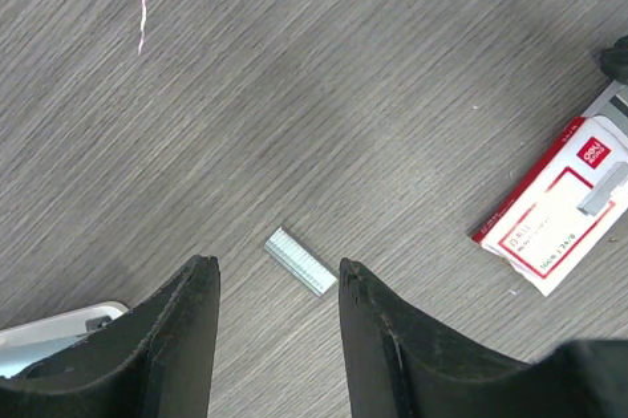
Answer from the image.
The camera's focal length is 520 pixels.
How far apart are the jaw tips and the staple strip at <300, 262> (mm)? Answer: 89 mm from the fingertips.
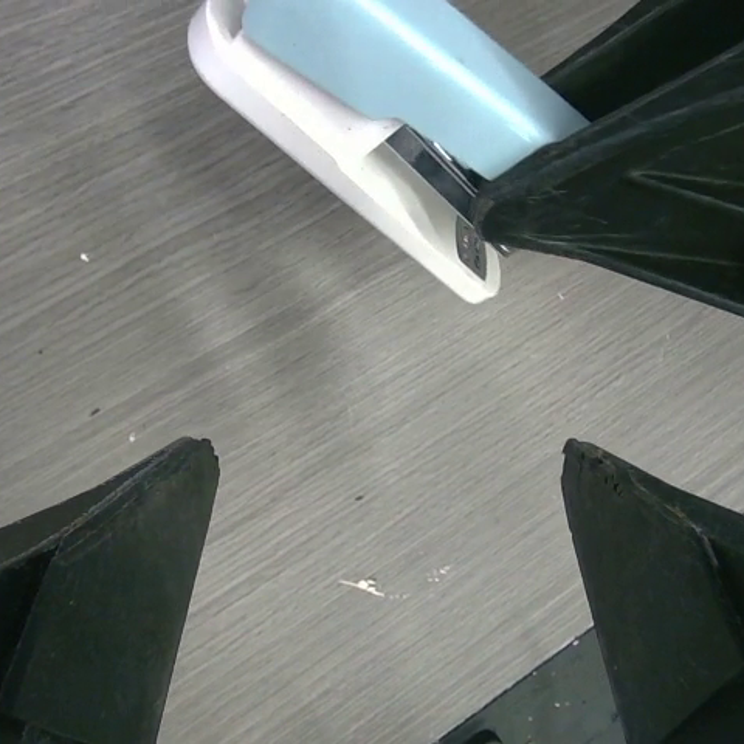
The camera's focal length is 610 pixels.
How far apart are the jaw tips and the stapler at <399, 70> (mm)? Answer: 85 mm from the fingertips.
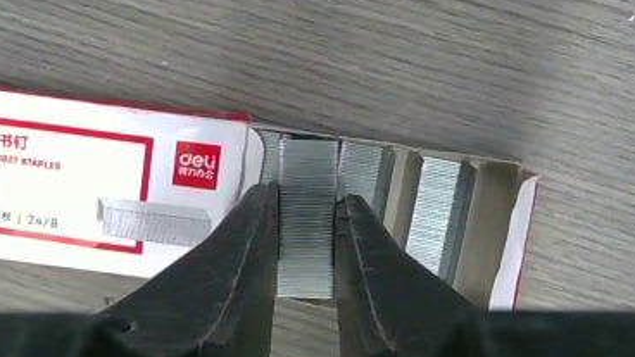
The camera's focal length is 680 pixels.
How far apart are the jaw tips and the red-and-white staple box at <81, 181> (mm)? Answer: 50 mm from the fingertips.
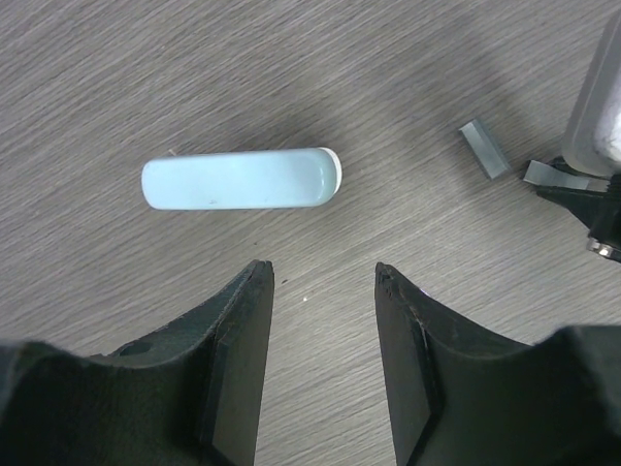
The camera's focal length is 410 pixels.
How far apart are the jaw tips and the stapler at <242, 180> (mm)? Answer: 73 mm from the fingertips.
